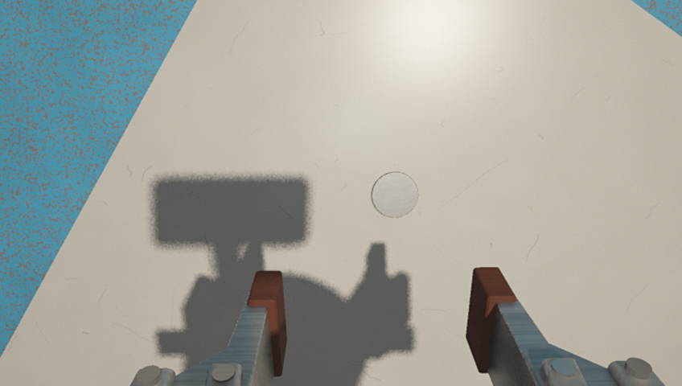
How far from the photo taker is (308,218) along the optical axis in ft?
0.808

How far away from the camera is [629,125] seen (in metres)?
0.237

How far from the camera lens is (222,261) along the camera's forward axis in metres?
0.251

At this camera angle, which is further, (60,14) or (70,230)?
(70,230)

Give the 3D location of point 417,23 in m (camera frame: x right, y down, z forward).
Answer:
(0.038, -0.083, 0.228)

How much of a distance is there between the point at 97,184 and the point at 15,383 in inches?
5.05

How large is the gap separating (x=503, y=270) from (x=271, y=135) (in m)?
0.143

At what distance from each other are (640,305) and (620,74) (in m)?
0.125

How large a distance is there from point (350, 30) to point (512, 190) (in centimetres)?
11.7

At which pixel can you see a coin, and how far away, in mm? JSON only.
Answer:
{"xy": [395, 195], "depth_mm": 242}

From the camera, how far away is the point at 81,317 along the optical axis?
25.7cm

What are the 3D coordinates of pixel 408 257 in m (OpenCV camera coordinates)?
(0.036, 0.035, 0.250)

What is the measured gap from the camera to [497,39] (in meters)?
0.229

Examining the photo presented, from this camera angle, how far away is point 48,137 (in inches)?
9.48

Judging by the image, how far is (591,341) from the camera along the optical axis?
10.17 inches

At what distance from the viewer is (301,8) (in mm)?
227
